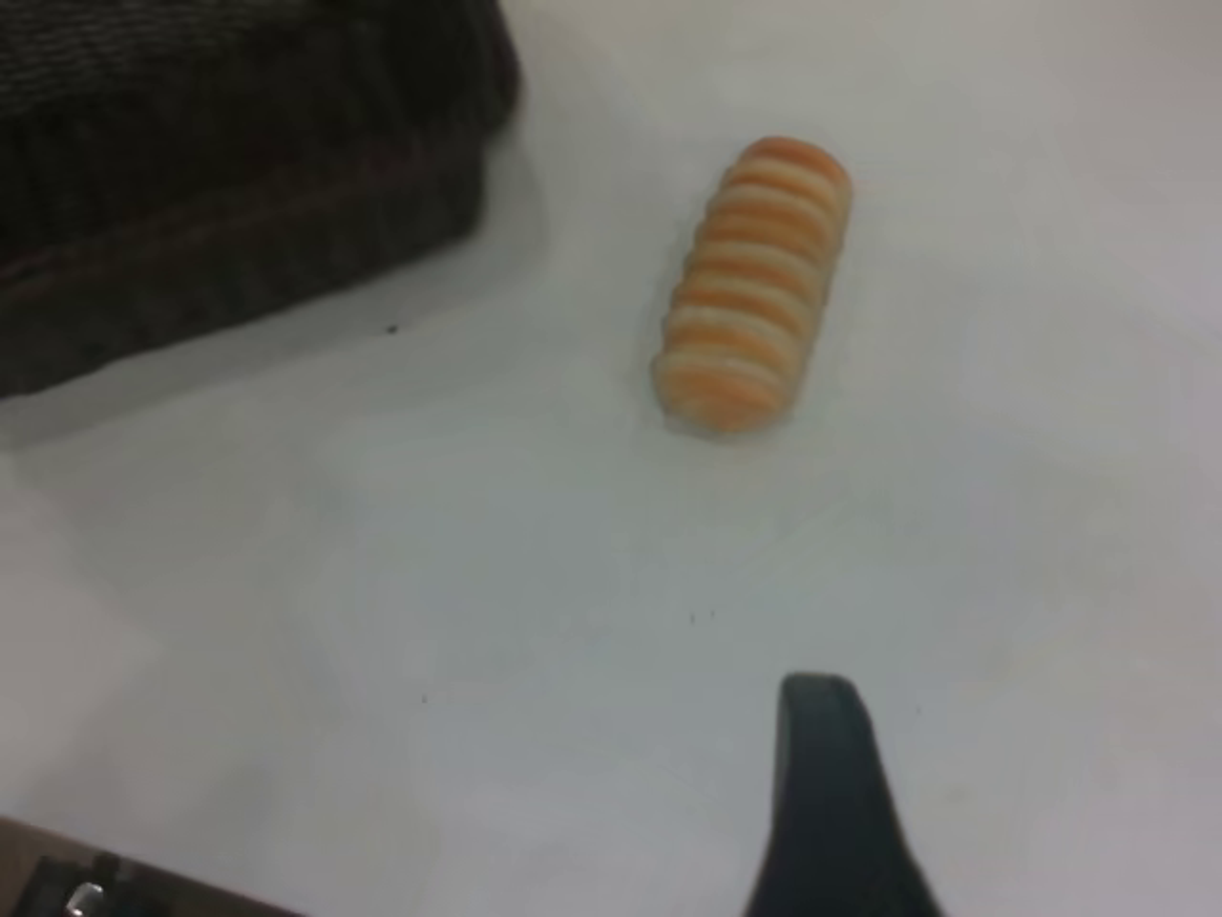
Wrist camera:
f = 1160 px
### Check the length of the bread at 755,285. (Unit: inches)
5.3

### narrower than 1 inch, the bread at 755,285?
Nope

